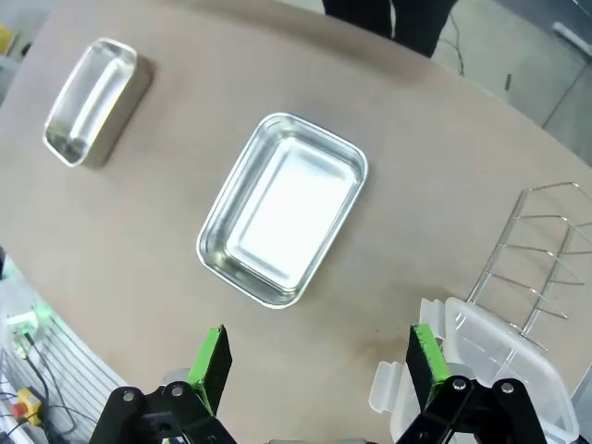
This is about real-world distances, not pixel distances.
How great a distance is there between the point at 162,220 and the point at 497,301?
426 millimetres

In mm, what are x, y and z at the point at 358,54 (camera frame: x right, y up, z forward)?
(77, 219, 371)

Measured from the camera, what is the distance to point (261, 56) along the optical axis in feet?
1.291

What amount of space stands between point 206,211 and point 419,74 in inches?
12.26

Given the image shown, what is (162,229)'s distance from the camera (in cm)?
41.4

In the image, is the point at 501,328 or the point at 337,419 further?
the point at 337,419

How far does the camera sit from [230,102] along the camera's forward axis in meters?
0.400

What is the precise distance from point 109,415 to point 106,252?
1.371 ft

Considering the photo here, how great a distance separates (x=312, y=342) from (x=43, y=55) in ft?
2.430

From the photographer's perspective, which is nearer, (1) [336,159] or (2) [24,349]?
(1) [336,159]

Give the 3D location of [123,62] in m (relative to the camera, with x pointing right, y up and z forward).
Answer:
(-0.271, 0.264, 0.430)

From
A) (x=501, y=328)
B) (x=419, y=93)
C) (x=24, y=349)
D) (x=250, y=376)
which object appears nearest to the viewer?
(x=501, y=328)

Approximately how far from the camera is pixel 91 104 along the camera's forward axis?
443 mm

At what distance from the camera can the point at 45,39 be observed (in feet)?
1.588

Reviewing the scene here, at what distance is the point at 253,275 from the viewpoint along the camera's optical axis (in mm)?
386

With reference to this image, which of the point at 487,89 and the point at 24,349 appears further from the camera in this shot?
the point at 487,89

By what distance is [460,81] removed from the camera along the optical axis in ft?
1.139

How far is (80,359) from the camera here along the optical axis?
0.606 metres

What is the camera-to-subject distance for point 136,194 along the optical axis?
0.422 meters

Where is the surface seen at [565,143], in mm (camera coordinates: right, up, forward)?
(1146, 370, 1063)

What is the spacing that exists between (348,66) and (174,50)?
253mm

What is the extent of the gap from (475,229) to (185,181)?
35.7 centimetres

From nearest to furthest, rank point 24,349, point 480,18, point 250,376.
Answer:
point 250,376, point 24,349, point 480,18
